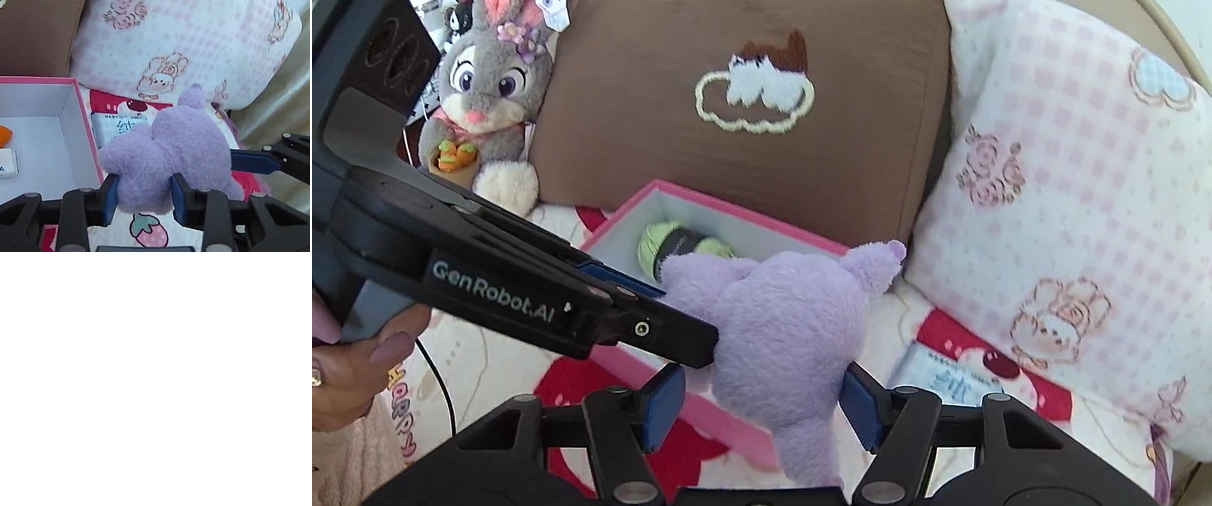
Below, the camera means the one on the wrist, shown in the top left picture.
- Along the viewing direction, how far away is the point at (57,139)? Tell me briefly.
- About 417 millimeters.
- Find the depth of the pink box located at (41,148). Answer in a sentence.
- I'd estimate 391 millimeters.
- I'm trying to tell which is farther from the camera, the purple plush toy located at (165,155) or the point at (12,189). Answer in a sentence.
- The more distant is the point at (12,189).
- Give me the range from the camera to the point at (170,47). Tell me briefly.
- Somewhere near 494 millimeters.
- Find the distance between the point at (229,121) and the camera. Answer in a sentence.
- The point at (229,121) sits about 715 millimeters away.
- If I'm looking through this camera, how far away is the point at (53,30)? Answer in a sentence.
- The point at (53,30) sits about 345 millimeters away.
